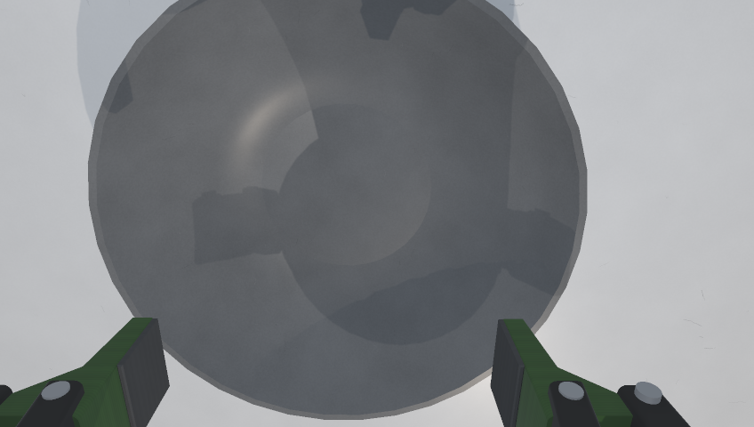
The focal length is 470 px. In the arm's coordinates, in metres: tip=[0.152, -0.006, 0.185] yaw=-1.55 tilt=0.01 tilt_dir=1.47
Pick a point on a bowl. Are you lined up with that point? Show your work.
Bowl: pixel (337, 196)
Spot straight below the gripper: (350, 205)
Error right in the picture ~ -0.006 m
Error up in the picture ~ 0.005 m
Picture right, in the arm's axes = (cos(yaw), sin(yaw)) = (cos(-1.55), sin(-1.55)) = (0.021, -1.000)
Picture up, in the arm's axes = (-sin(yaw), cos(yaw)) = (1.000, 0.021)
Move = error right * picture right + error up * picture up = -0.006 * (0.021, -1.000) + 0.005 * (1.000, 0.021) = (0.005, 0.006) m
Goal = tip + move = (0.152, -0.006) + (0.005, 0.006) = (0.157, 0.000) m
Length of the move = sqrt(0.005**2 + 0.006**2) = 0.008 m
Lined up (within 0.02 m)? 0.008 < 0.02, so yes
